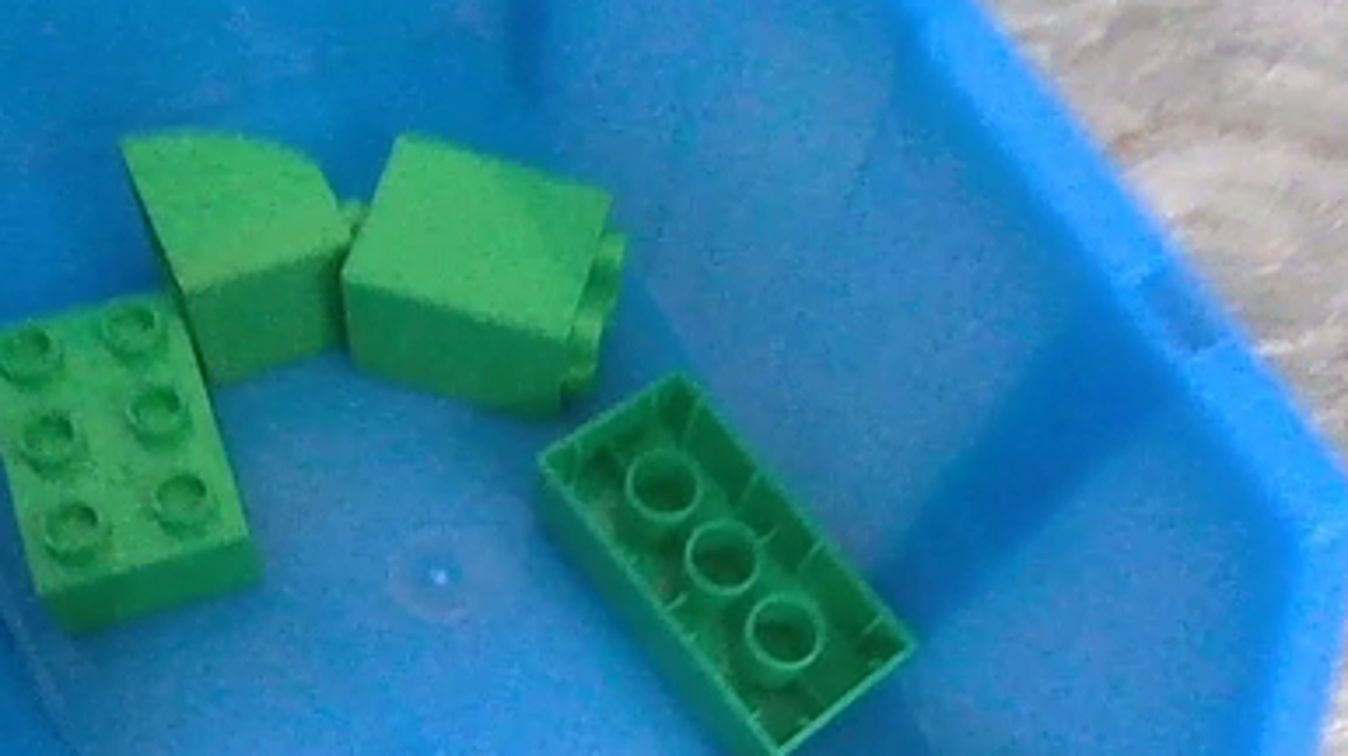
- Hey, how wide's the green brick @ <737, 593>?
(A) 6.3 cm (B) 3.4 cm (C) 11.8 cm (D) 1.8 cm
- (B) 3.4 cm
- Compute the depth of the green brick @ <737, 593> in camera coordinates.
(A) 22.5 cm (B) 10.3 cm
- (A) 22.5 cm
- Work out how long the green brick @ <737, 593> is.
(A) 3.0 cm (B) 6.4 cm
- (B) 6.4 cm
